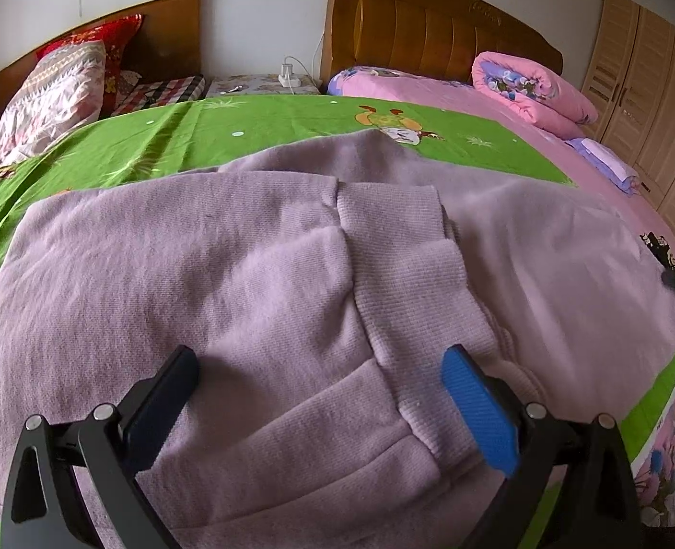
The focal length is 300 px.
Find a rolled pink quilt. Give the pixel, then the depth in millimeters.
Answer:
[529, 91], 954 millimeters

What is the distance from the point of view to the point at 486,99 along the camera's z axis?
109.0 cm

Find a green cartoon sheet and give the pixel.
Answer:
(274, 128)

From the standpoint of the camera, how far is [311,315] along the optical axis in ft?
0.363

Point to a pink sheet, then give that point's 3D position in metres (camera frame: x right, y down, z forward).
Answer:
(443, 95), at (0.420, -0.687, 0.947)

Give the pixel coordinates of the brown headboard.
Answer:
[443,32]

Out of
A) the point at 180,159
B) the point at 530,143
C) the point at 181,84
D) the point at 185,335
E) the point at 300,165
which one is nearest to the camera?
the point at 185,335

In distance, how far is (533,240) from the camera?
190 millimetres

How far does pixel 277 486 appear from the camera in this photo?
76 millimetres

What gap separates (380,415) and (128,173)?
10.95 inches

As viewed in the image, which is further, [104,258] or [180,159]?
[180,159]

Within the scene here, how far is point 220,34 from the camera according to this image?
0.979 metres

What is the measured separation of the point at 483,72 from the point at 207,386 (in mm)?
1745

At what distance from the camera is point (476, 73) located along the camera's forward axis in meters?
1.210

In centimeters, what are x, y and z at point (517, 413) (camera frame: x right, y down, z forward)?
(5.1, 3.9, 6.6)

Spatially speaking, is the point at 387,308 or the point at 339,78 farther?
the point at 339,78

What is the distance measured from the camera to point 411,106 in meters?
0.451

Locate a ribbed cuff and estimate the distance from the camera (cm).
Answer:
(399, 249), 13.3 cm

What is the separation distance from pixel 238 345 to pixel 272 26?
1.543m

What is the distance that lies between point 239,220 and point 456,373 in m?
0.115

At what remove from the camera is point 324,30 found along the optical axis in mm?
1097

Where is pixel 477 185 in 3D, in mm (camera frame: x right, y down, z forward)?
(121, -75, 227)
